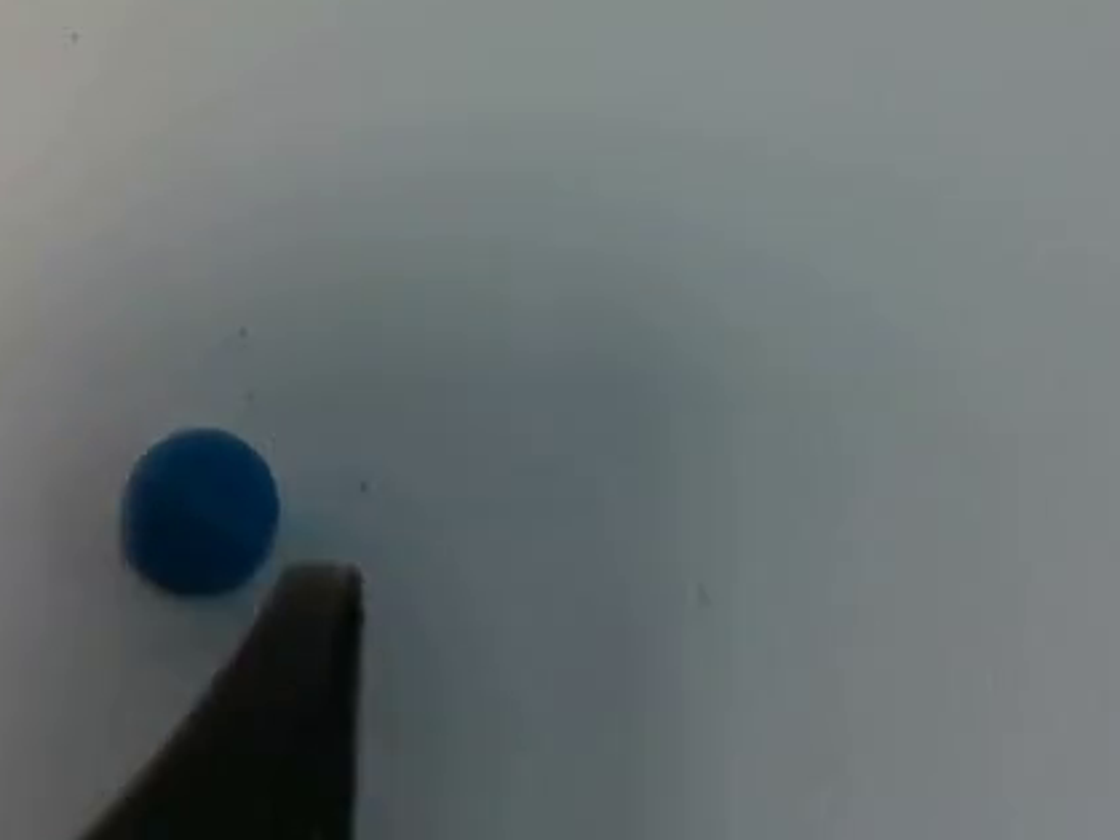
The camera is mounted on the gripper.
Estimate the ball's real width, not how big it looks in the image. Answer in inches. 1.6
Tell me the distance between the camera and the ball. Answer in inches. 16.7
